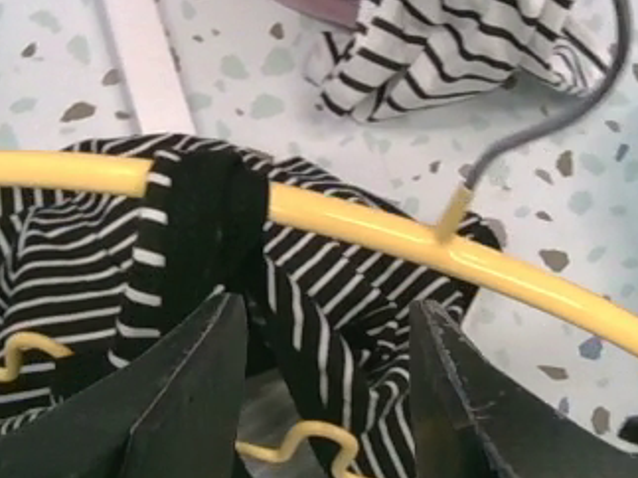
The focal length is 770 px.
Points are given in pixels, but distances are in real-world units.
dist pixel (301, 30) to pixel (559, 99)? ~18.2 centimetres
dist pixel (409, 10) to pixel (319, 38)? ~7.6 centimetres
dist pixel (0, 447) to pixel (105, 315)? ~25.5 centimetres
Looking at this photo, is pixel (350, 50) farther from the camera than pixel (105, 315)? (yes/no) yes
